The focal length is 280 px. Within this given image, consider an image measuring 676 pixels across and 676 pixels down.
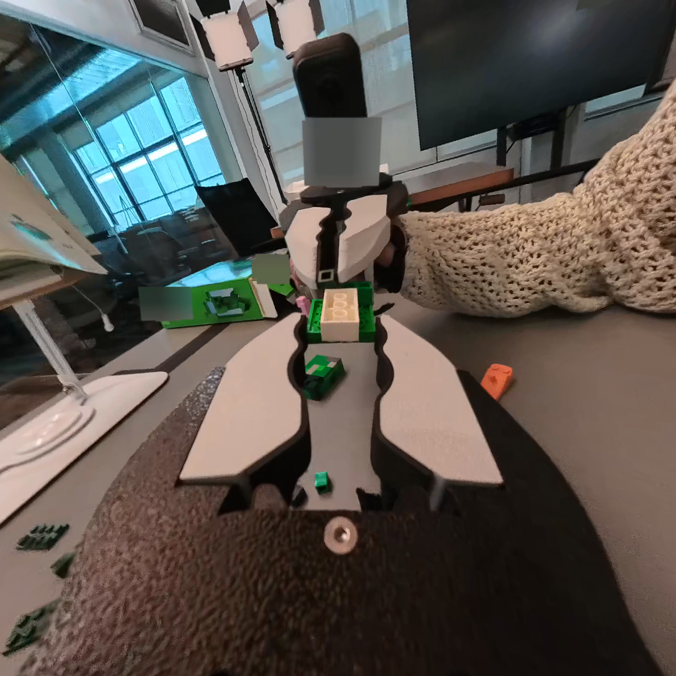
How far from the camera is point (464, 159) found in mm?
3383

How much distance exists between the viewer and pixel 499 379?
217mm

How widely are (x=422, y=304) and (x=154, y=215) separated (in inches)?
224.56

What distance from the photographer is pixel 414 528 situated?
0.166 feet

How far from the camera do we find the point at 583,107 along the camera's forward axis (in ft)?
8.543

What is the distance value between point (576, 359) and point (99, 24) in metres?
4.073

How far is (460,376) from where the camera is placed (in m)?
0.091

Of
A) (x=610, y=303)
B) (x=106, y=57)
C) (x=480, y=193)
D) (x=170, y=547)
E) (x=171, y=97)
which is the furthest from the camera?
(x=171, y=97)

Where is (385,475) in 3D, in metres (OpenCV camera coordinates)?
(0.013, 0.036, 0.075)

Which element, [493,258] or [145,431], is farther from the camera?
[145,431]

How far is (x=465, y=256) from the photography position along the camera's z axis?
10.54 inches

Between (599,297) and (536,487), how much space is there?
30.5 cm

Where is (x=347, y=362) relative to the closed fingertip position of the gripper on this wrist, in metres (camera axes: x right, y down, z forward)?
(0.010, 0.036, 0.165)

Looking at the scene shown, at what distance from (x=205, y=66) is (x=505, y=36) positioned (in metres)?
3.352

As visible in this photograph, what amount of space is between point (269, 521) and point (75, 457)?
0.343 m

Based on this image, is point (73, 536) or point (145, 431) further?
point (145, 431)

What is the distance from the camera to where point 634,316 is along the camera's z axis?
0.255m

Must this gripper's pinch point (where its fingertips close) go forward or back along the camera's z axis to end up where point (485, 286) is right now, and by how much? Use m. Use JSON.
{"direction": "forward", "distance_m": 0.128}

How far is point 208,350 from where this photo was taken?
1.434ft

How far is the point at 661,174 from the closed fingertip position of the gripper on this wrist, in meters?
0.263

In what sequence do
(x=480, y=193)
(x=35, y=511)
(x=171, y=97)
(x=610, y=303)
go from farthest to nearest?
1. (x=171, y=97)
2. (x=480, y=193)
3. (x=610, y=303)
4. (x=35, y=511)

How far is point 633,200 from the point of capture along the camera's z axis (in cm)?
22.3

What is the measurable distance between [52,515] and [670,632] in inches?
14.55

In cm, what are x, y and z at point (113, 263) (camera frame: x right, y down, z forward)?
(-251.4, -83.9, 318.1)

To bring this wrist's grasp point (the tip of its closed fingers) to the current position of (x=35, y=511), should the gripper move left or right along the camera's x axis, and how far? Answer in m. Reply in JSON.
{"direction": "left", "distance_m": 0.250}

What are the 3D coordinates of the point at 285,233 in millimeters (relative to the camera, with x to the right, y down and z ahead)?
(-34, -67, 183)
